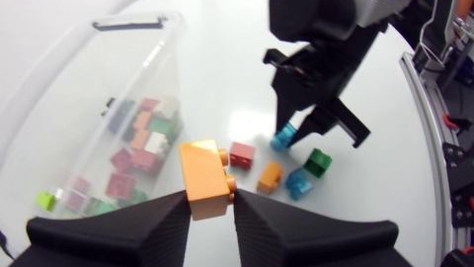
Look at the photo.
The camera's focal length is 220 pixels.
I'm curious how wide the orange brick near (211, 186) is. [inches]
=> 0.7 in.
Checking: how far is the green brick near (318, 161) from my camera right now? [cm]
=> 26.7 cm.
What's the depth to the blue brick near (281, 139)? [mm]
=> 299 mm.
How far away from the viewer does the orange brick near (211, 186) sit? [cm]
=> 9.6 cm.
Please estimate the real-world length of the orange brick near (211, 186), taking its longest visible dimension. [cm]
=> 3.7 cm.
